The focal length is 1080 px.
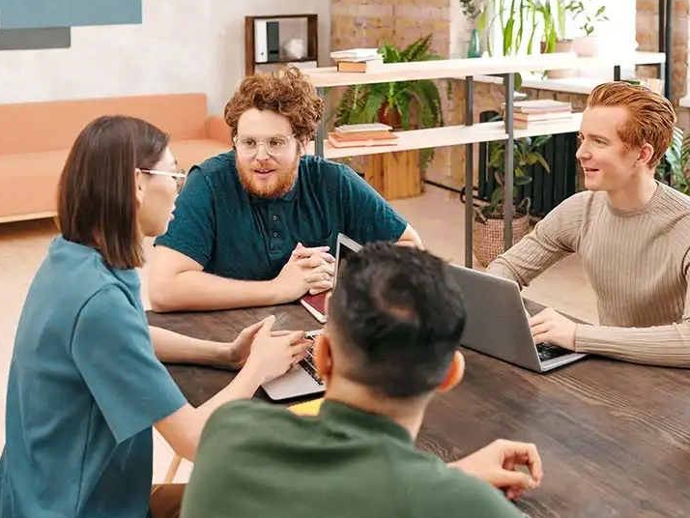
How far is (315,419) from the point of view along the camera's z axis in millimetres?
1177

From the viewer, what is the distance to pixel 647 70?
598 cm

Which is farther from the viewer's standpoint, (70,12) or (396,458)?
(70,12)

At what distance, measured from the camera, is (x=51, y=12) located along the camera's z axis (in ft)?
22.9

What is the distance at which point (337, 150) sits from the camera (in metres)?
4.97

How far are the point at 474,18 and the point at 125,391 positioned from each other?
5988mm

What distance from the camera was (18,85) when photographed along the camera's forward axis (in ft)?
23.0

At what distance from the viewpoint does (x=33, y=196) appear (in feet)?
21.3

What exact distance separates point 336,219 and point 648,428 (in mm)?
1234

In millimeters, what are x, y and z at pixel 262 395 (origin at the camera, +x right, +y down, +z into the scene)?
(-161, 267, 2115)

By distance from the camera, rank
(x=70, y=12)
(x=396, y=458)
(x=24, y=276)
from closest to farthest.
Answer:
1. (x=396, y=458)
2. (x=24, y=276)
3. (x=70, y=12)

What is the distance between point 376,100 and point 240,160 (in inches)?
169

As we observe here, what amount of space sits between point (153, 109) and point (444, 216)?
211 centimetres

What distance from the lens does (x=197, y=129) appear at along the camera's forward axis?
7.56 m

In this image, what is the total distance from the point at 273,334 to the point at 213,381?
6.1 inches

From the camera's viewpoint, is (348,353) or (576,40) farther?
(576,40)

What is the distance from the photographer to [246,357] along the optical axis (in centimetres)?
227

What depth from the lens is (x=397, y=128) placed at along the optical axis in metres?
7.35

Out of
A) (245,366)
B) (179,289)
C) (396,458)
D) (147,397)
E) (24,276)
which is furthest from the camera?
(24,276)

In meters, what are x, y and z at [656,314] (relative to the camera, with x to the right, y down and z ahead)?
(0.73, 0.13, 2.55)

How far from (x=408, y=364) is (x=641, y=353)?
1.18m

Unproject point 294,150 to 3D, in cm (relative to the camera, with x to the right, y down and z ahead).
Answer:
(-13, -29, 285)

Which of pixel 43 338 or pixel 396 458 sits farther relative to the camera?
pixel 43 338
